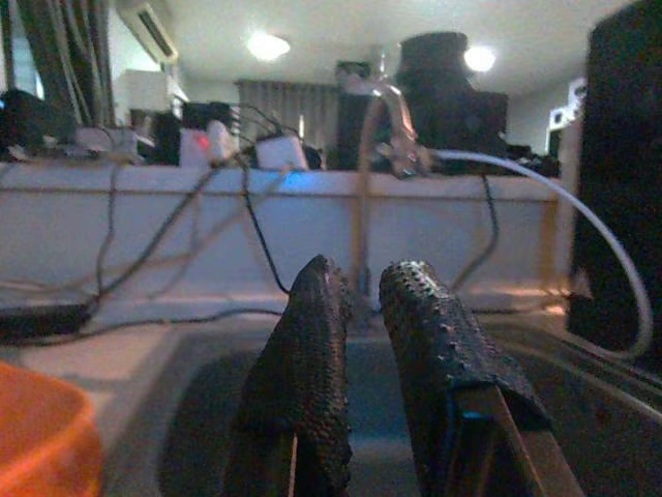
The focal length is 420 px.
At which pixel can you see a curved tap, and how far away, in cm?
(404, 121), 43.1 cm

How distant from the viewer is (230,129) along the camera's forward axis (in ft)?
2.058

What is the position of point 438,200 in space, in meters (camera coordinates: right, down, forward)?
(0.162, -0.079, 0.649)

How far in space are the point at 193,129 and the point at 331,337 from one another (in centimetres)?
62.9

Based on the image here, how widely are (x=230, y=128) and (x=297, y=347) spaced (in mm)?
611

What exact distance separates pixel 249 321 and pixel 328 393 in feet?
1.896

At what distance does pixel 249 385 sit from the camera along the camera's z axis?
2.64 inches

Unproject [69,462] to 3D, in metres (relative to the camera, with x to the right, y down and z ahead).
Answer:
(-0.155, 0.123, 0.246)

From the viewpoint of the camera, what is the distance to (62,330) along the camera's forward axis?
0.556m

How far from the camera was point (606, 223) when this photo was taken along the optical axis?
52.2 cm

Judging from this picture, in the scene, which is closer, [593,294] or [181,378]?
[181,378]

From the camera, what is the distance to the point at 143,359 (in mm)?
493

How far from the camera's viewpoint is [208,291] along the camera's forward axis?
0.632 m

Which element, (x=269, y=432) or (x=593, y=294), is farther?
(x=593, y=294)

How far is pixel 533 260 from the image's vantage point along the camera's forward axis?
700 millimetres

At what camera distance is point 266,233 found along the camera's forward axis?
616mm

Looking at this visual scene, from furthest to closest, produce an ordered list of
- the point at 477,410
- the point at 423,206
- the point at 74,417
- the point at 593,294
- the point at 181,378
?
the point at 423,206 → the point at 593,294 → the point at 181,378 → the point at 74,417 → the point at 477,410

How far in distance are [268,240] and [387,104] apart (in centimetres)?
26.7
